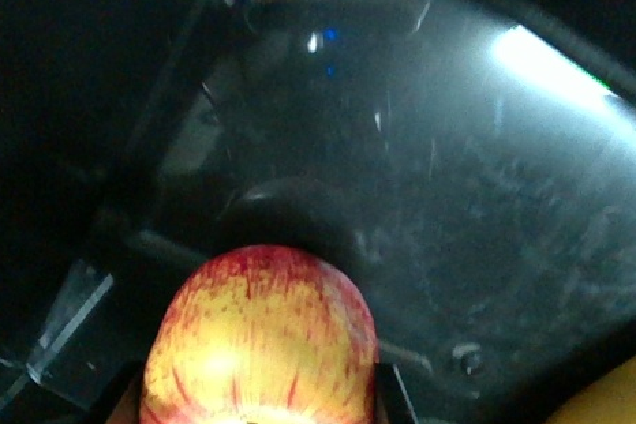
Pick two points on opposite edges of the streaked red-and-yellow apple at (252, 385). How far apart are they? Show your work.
Real size ~ 6.1 cm
Opposite edges: (143, 381), (374, 390)
Size in the image = sqrt((374 - 143)**2 + (390 - 381)**2) = 231 px
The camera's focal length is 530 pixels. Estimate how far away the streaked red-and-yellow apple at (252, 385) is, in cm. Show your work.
Distance = focal length * real size / size in the image = 530 * 6.1 / 231 = 14.0 cm
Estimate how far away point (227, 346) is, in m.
0.132
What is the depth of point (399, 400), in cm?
13.5
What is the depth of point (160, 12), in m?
0.146
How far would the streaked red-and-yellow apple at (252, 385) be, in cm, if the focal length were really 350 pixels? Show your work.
Distance = focal length * real size / size in the image = 350 * 6.1 / 231 = 9.2 cm
